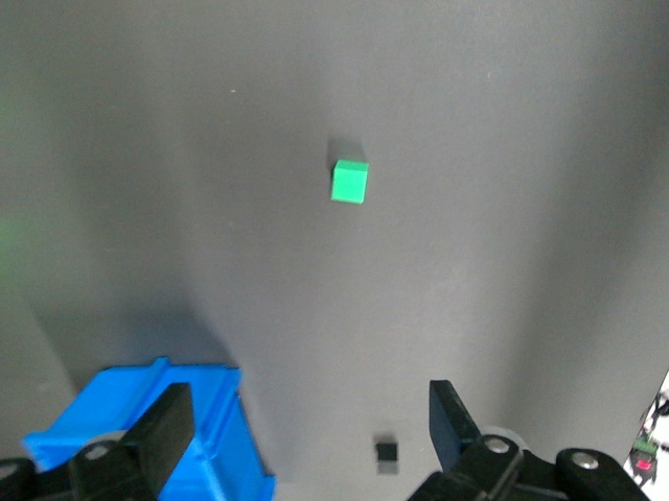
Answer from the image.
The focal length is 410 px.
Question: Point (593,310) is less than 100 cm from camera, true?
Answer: yep

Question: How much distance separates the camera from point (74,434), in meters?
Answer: about 0.521 m

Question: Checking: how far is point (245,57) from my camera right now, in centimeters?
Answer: about 41.7 cm

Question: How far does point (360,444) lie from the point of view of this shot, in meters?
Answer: about 0.689 m

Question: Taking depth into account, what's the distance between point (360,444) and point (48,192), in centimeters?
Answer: about 60.2 cm

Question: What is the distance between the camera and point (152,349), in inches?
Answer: about 25.0 in

